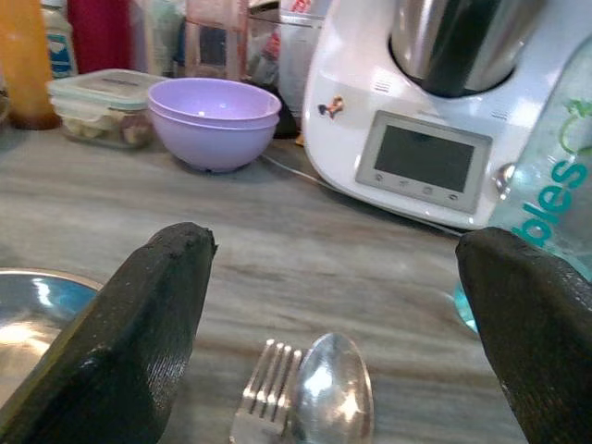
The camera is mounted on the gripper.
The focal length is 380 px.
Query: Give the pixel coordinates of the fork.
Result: <264, 393>
